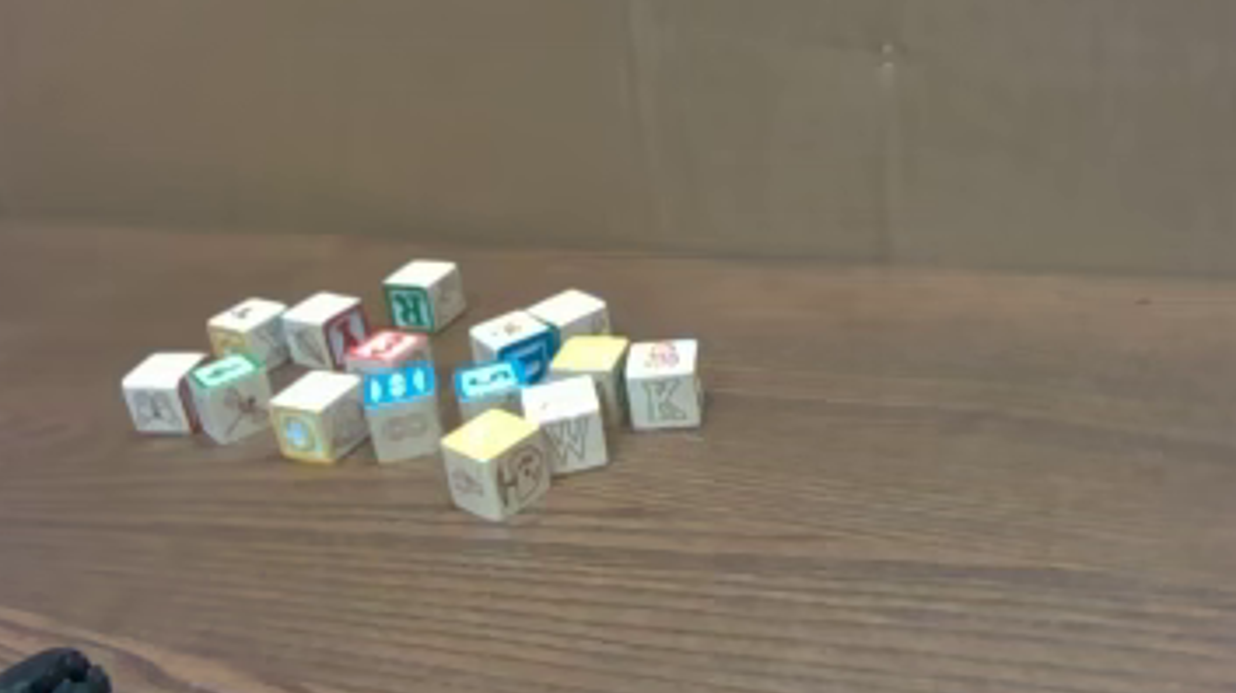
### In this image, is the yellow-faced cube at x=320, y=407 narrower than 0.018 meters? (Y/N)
N

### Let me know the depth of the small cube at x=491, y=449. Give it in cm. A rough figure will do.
45

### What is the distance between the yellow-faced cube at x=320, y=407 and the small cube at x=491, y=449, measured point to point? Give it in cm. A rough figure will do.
10

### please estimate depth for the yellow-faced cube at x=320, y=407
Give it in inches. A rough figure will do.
20

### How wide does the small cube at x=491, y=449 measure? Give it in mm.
42

